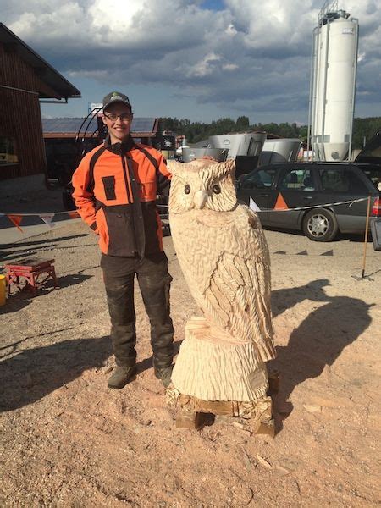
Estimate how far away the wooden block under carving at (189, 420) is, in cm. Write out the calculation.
Edges: (175, 420), (199, 420)
Physical size ≈ 14.7 cm
Apparent size = 199 - 175 = 24 px
Focal length ≈ 400 px
Depth = focal length × physical size / apparent size = 400 × 14.7 / 24 = 245.0 cm
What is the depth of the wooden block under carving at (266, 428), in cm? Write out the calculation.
Edges: (256, 428), (275, 428)
Physical size ≈ 11.5 cm
Apparent size = 275 - 256 = 19 px
Depth = focal length × physical size / apparent size = 400 × 11.5 / 19 = 242.1 cm
